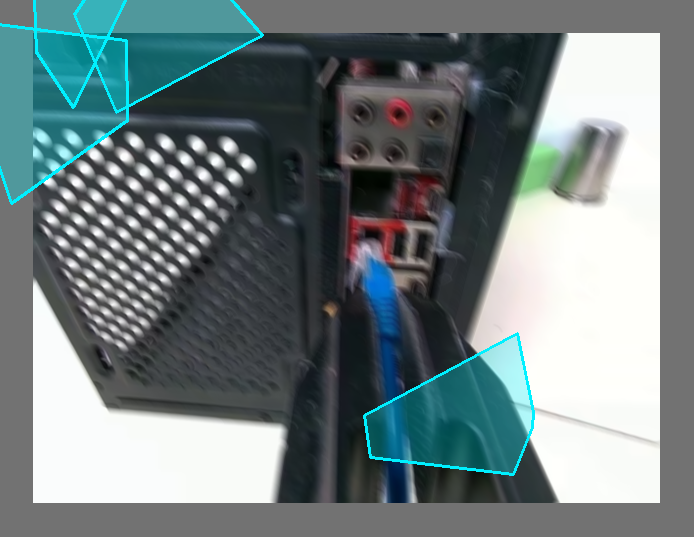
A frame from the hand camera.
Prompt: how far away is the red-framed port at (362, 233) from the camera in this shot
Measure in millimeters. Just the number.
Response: 143

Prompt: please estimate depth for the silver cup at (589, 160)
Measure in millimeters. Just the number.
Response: 436

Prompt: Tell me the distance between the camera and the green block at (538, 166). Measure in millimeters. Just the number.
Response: 456

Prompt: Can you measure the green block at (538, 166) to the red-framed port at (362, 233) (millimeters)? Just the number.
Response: 400

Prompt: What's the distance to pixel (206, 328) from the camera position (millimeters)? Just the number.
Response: 176

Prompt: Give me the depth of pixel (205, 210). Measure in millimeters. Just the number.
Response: 139

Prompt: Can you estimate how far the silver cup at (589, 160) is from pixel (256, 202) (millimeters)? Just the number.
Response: 446

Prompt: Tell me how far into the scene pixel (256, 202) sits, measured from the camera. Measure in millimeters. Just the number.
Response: 135

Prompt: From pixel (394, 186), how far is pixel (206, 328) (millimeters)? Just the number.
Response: 105

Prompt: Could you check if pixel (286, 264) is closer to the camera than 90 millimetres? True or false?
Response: False.

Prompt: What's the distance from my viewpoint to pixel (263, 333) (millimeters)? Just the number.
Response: 175

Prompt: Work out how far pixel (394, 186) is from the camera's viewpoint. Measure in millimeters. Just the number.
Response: 140

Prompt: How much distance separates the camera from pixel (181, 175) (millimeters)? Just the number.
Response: 131

